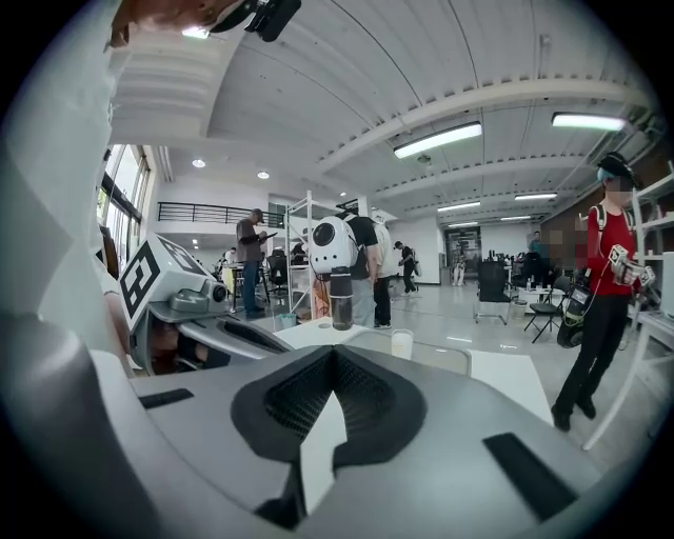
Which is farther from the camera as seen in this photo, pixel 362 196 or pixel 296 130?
pixel 362 196

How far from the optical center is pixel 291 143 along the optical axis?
84.50 inches

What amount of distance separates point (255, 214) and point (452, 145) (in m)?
3.534

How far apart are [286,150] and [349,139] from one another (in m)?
1.043

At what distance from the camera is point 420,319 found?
8.382ft

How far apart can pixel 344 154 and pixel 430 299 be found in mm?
3858

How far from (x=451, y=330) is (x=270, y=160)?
13.154 feet

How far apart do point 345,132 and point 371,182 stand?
5.925ft

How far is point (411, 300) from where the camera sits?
384.2 cm

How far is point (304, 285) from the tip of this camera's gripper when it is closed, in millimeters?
2283

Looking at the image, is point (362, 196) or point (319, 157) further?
point (362, 196)

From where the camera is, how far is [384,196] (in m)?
3.935

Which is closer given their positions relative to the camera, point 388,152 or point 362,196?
point 388,152

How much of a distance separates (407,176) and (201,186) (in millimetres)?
8166

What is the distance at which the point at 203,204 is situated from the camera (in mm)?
5664

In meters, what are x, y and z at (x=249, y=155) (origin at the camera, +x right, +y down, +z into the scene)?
(-1.384, -1.787, 2.048)

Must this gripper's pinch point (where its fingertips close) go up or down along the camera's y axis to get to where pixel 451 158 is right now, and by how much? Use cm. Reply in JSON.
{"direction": "up", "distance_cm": 215.2}

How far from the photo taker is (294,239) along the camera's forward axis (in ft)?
7.929

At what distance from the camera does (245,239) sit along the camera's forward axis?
2133 millimetres

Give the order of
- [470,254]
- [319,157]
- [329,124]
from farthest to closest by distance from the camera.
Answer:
1. [470,254]
2. [319,157]
3. [329,124]

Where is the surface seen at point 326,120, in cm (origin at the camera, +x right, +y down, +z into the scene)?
(-11.9, -200.8, 171.9)

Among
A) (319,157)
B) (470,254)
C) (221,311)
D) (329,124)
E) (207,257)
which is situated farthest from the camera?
(207,257)

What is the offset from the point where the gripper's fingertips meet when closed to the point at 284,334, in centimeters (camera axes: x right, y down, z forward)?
(-19.6, 21.7, 48.6)

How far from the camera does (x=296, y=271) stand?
8.064 ft

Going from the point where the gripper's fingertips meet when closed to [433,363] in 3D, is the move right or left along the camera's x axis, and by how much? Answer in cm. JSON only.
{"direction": "right", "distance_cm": 26.1}

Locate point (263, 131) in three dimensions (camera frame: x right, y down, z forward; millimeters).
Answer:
(-1024, -1939, 1738)

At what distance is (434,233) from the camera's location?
17.281ft
